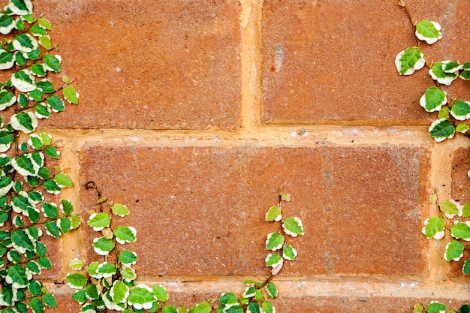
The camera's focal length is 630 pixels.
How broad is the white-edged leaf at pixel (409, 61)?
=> 1.5 cm
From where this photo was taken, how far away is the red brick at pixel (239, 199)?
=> 41.9 cm
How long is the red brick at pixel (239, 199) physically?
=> 22.6 cm
